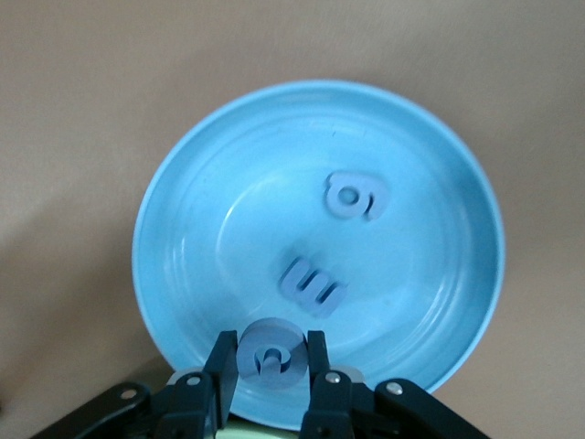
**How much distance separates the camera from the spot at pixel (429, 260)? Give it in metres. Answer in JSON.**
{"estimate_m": 0.204}

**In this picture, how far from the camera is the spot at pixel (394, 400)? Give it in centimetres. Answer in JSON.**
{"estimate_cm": 10.2}

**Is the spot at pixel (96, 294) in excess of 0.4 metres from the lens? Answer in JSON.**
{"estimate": false}

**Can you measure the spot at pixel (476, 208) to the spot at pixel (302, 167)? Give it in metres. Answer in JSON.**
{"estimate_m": 0.095}

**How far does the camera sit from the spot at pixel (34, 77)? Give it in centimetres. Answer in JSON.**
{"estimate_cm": 19.2}

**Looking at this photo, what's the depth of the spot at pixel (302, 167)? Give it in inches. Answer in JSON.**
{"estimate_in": 7.6}

